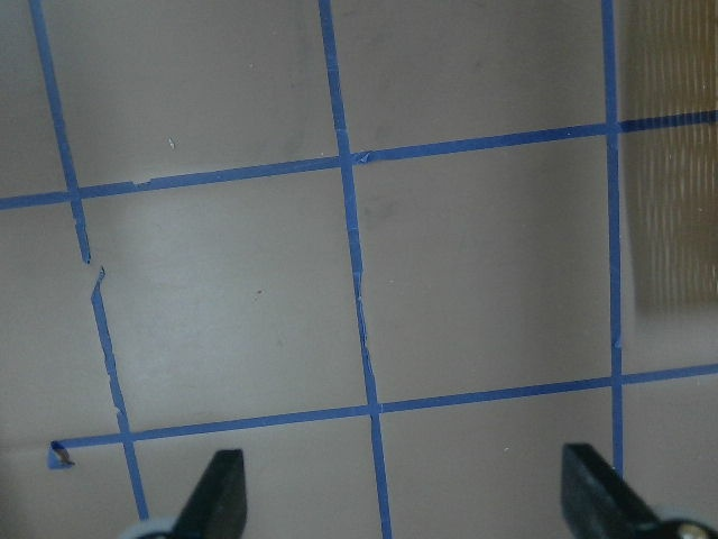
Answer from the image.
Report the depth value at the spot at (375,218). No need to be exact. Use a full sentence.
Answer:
The range from the camera to the spot at (375,218) is 0.47 m.
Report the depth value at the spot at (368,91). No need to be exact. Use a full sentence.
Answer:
The range from the camera to the spot at (368,91) is 0.45 m.
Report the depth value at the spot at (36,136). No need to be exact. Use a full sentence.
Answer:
The range from the camera to the spot at (36,136) is 0.45 m.
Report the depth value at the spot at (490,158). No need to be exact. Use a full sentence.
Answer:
The range from the camera to the spot at (490,158) is 0.46 m.
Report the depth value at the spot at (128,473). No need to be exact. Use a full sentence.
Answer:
The range from the camera to the spot at (128,473) is 0.52 m.
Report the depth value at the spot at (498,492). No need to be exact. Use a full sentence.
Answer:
The range from the camera to the spot at (498,492) is 0.53 m.
